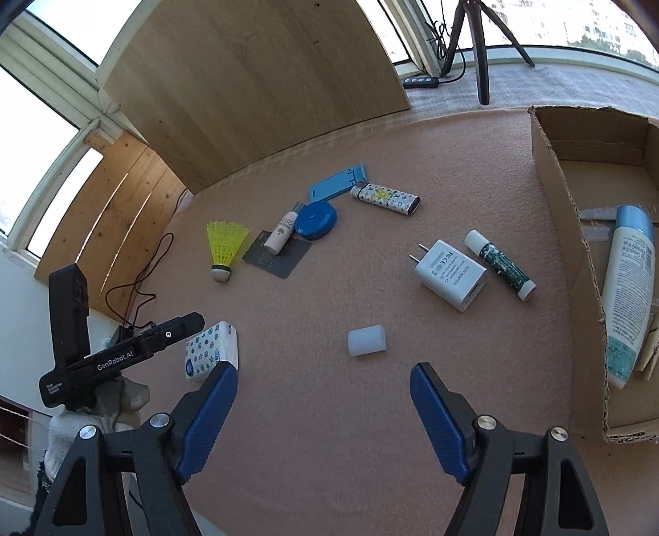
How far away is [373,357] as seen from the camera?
20.9 cm

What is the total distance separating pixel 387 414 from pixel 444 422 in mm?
122

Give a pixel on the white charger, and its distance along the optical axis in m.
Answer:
[450, 274], 0.187 m

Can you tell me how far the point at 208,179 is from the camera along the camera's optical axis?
0.584 meters

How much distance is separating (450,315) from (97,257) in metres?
0.697

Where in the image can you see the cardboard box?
(557, 214)

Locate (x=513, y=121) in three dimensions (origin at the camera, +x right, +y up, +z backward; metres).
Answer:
(0.225, 0.185, -0.246)

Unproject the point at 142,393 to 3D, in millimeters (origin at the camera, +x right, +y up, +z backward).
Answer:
(-176, -114, -194)

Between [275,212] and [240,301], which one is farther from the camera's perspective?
[275,212]

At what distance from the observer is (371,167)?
0.324 m

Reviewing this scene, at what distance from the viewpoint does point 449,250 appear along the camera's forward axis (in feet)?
0.643

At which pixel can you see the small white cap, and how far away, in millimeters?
(367, 339), 207 millimeters

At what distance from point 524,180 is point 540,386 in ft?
0.618

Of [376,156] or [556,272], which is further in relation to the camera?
[376,156]

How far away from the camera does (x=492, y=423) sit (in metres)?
0.065

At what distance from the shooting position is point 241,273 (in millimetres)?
354

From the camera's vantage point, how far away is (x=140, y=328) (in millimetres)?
463

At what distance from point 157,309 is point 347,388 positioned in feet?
1.389

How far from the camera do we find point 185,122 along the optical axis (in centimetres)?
46.3
